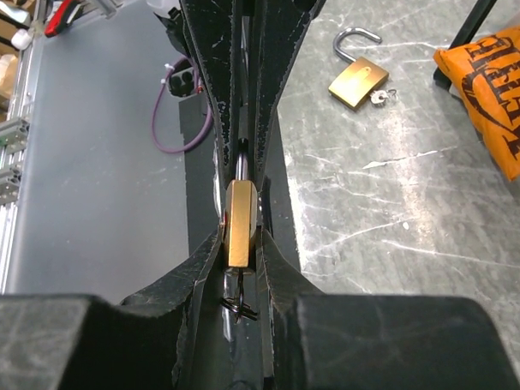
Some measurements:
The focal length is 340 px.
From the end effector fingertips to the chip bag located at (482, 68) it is 36.2 cm.
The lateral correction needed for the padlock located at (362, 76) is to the right.
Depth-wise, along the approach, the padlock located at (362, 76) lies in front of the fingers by 33.7 cm.
